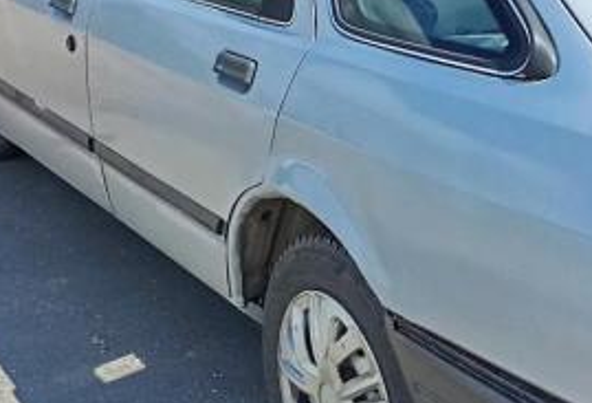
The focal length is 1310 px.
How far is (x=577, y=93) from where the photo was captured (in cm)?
226

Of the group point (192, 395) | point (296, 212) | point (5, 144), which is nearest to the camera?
point (296, 212)

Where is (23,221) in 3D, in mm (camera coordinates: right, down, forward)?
(-1081, 77, 5239)

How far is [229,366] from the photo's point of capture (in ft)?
13.3

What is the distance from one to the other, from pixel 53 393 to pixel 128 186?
0.66 meters

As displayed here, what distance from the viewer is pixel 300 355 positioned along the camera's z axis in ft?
10.2

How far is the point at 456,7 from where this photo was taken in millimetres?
2594

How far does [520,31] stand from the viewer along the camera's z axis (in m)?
2.39

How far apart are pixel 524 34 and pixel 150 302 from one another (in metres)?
2.39

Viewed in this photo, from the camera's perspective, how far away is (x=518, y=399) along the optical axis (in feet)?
7.77

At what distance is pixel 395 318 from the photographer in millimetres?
2667

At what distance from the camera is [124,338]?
4.27m

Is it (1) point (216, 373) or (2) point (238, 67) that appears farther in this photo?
(1) point (216, 373)

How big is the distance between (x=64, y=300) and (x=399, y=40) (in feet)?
7.20

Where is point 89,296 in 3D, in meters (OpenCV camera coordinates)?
(-0.71, 0.32, 4.57)

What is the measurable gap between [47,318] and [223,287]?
116 centimetres

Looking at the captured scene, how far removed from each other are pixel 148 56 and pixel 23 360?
1.17 metres

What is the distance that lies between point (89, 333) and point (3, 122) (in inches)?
38.6

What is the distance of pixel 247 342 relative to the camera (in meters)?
4.19

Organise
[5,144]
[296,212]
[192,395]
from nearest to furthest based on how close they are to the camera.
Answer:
1. [296,212]
2. [192,395]
3. [5,144]

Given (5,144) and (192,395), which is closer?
(192,395)

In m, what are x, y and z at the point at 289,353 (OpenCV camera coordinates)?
(-0.02, 0.36, 3.16)
